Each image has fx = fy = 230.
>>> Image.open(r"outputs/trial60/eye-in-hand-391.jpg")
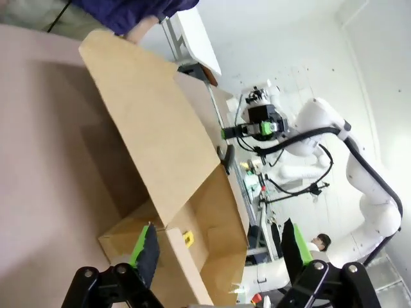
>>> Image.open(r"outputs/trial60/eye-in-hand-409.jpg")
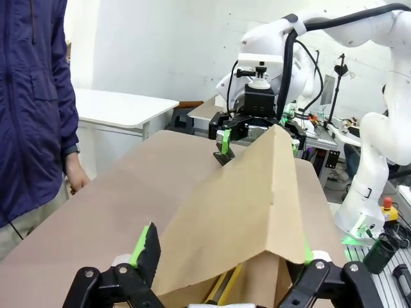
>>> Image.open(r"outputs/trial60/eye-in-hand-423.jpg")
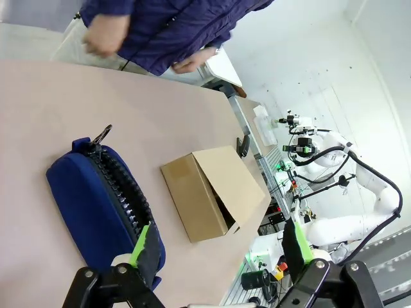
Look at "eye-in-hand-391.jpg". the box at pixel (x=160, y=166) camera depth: 0.2 metres
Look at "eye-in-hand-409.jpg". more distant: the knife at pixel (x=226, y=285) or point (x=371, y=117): Point (x=371, y=117)
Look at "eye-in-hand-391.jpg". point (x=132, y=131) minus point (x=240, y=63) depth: -2.9 metres
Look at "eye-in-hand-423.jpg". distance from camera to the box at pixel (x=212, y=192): 0.5 metres
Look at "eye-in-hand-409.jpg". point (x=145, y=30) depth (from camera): 2.1 metres
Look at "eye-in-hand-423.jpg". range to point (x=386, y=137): 2.7 metres
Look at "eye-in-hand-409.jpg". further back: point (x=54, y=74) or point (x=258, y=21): Point (x=258, y=21)
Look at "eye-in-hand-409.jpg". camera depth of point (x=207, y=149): 0.8 metres
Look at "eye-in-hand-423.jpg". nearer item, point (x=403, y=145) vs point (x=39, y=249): Point (x=39, y=249)
